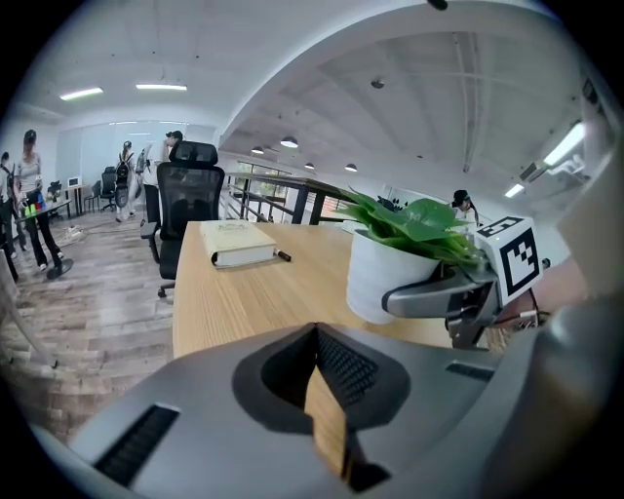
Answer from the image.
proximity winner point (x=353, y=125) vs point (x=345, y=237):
point (x=345, y=237)
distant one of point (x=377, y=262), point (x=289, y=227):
point (x=289, y=227)
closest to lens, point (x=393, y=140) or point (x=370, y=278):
point (x=370, y=278)
